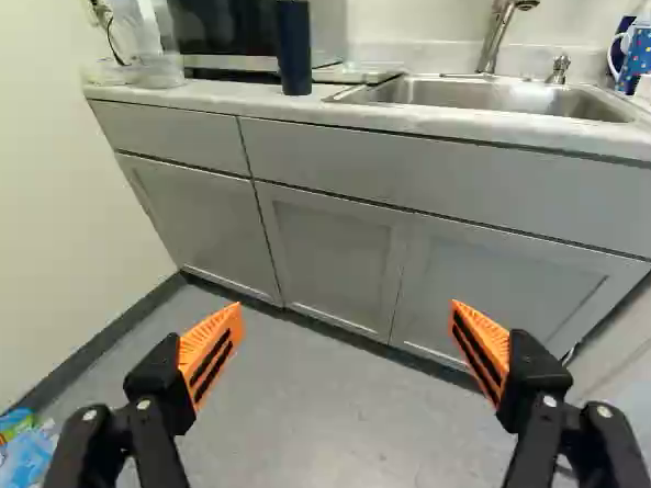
proximity winner the counter at pixel (219, 101) vs the spot at pixel (442, 109): the spot at pixel (442, 109)
distance camera to the sink at pixel (515, 99): 74 cm
the spot at pixel (281, 222) vs the dark cup at pixel (293, 48) farther: the spot at pixel (281, 222)
the spot at pixel (596, 456) z-depth: 8 cm
extra camera distance the spot at pixel (159, 322) compared to the spot at pixel (461, 397): 33 cm
estimated depth of the spot at pixel (606, 311): 52 cm
depth of the spot at pixel (377, 267): 77 cm
